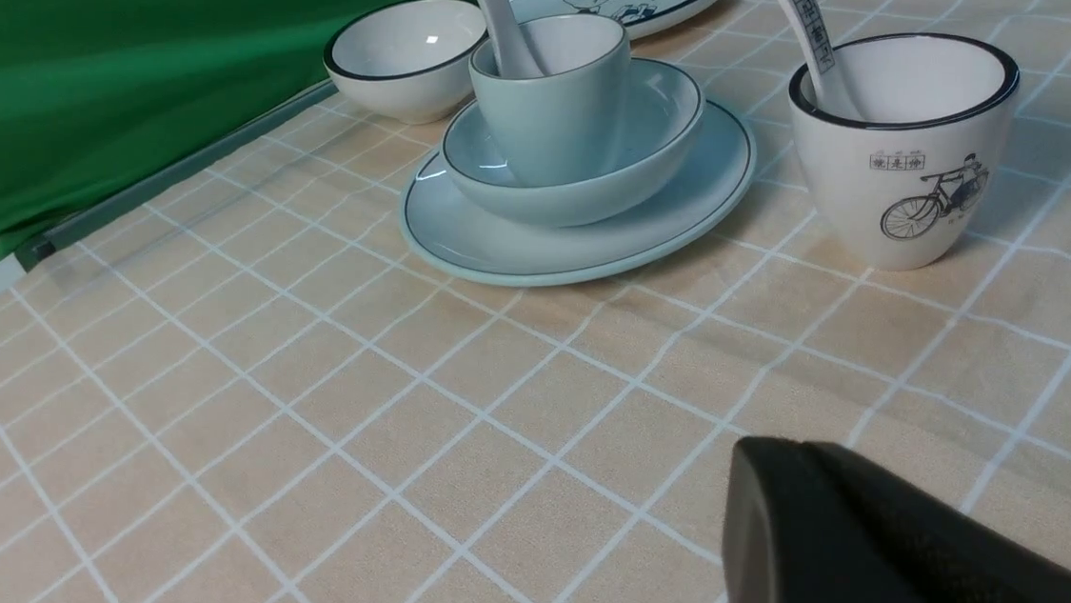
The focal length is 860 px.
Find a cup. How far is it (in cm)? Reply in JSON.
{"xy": [899, 166], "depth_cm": 30.4}
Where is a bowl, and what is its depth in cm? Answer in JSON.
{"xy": [395, 56], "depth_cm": 58.8}
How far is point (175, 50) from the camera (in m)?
0.61
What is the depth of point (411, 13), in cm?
59.3
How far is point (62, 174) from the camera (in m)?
0.58
